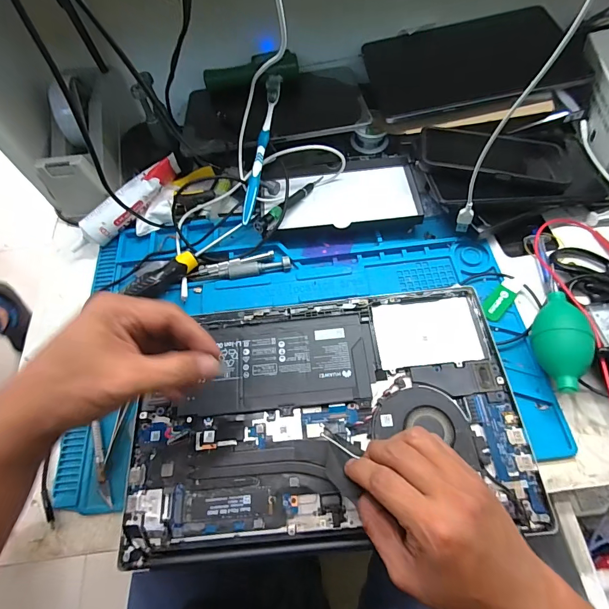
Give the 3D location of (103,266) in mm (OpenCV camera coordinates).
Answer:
(-248, -47, 453)

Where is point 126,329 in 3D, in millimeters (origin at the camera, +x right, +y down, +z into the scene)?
(-125, 18, 258)

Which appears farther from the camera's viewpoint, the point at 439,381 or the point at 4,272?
the point at 4,272

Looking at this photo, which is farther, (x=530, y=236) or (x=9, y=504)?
(x=530, y=236)

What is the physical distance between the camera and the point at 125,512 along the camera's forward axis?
317 mm

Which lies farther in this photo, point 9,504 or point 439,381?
point 439,381

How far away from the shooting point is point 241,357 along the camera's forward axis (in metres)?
0.372

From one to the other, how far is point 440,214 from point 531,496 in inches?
12.38

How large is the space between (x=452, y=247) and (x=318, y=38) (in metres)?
0.462

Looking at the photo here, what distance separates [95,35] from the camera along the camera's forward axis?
18.60 inches

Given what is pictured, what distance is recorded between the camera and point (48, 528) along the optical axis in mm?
327

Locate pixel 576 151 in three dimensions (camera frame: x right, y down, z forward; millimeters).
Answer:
(362, -203, 487)

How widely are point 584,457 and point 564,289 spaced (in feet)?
0.534

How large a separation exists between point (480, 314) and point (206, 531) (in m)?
0.331

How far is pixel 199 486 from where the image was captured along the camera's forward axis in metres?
0.321

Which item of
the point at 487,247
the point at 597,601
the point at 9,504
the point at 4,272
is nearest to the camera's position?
the point at 9,504

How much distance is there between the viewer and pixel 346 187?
1.597 feet

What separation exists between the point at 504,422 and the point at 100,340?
13.33 inches

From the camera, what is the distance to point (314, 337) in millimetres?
377

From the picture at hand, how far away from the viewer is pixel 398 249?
17.28 inches

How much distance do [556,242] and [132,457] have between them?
1.703 feet

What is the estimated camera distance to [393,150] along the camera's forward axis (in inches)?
20.23

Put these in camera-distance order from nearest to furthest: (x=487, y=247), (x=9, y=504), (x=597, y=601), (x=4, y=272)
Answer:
(x=9, y=504) < (x=597, y=601) < (x=487, y=247) < (x=4, y=272)
